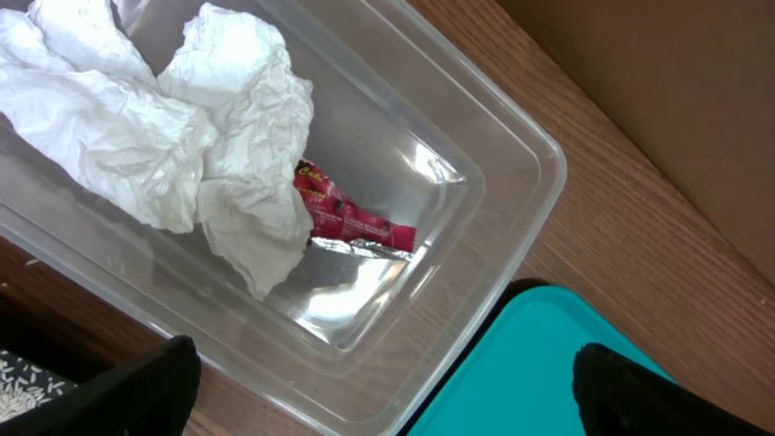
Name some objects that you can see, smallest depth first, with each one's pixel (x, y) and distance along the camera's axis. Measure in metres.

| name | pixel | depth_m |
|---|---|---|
| crumpled white tissue | [139, 149] | 0.223 |
| crumpled white tissue | [84, 33] | 0.238 |
| crumpled white tissue | [234, 66] | 0.252 |
| brown cardboard box | [692, 82] | 0.259 |
| red candy wrapper | [334, 216] | 0.259 |
| clear plastic container | [405, 124] | 0.296 |
| teal plastic lid | [517, 379] | 0.319 |

